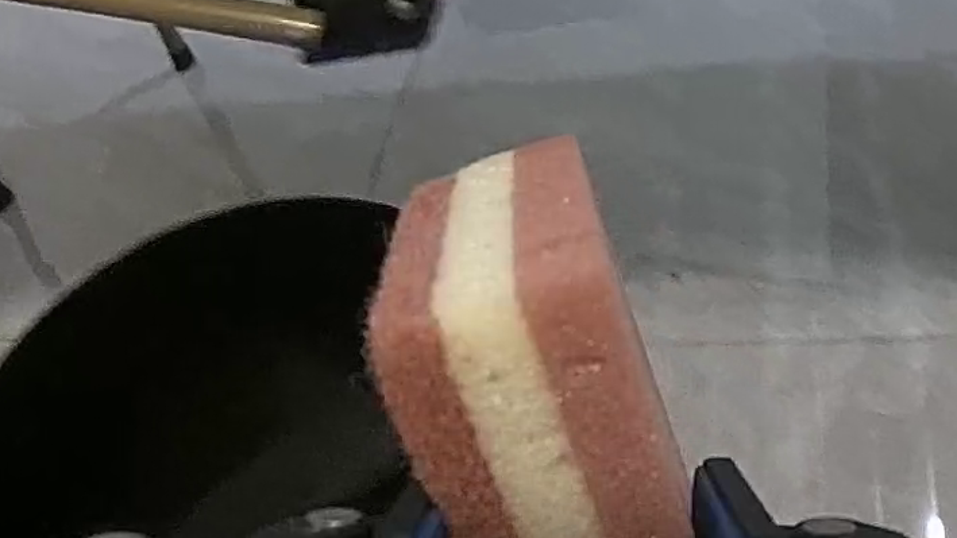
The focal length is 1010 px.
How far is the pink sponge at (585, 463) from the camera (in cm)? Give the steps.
Physical span: about 2.9 cm
Endpoints: (442, 512), (672, 435)
Span in pixels = sqrt((672 - 442)^2 + (512 - 435)^2) = 243 px
Depth = focal length * physical span / span in pixels = 1010 * 2.9 / 243 = 12.1 cm
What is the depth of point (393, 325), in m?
0.108
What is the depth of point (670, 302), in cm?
62.6
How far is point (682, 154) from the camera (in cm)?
71.0
